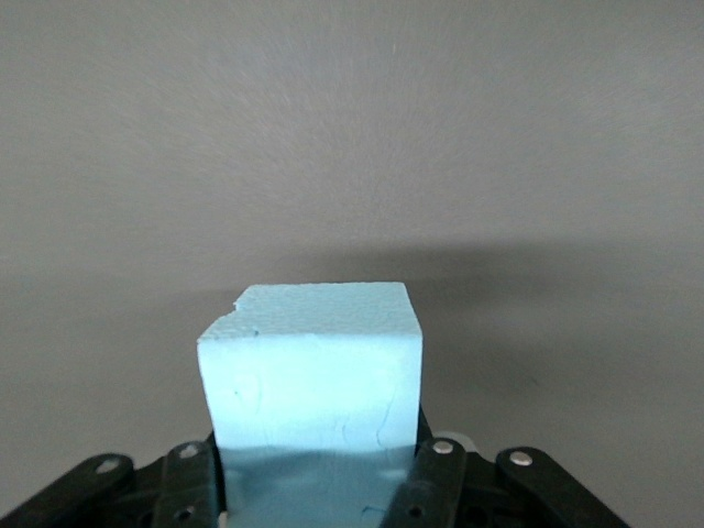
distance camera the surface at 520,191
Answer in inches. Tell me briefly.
The surface at 520,191 sits 8.1in from the camera.
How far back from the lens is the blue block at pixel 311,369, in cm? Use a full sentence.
The z-distance from the camera to the blue block at pixel 311,369 is 10.6cm.
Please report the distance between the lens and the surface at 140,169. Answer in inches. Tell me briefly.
The surface at 140,169 sits 8.2in from the camera.
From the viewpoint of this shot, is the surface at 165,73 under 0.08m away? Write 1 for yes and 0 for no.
0
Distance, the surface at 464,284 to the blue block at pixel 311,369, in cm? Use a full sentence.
The Euclidean distance from the surface at 464,284 to the blue block at pixel 311,369 measures 12.7cm.
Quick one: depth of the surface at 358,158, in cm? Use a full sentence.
Seen from the camera, the surface at 358,158 lies at a depth of 20.4cm.
